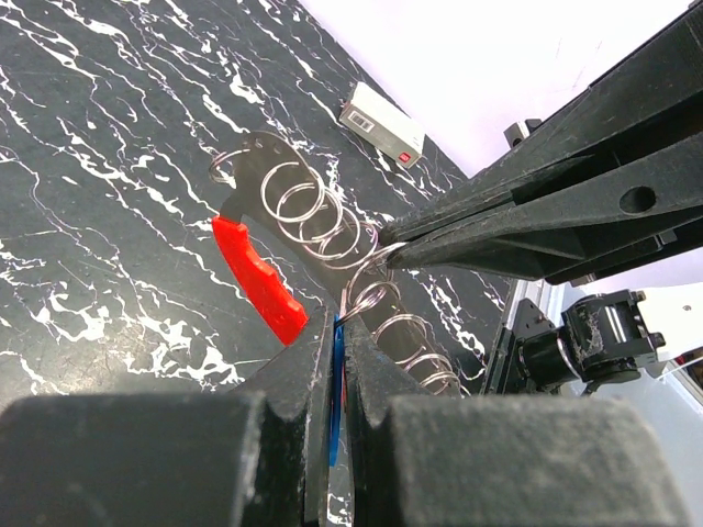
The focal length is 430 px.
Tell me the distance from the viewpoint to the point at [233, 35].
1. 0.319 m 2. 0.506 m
2.

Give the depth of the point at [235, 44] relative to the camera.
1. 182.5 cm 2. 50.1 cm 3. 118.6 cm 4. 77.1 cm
2.

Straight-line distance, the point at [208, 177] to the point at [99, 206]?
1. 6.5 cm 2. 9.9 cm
2.

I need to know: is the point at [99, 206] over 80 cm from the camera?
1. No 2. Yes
1.

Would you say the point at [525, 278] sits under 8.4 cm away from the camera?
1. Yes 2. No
2.

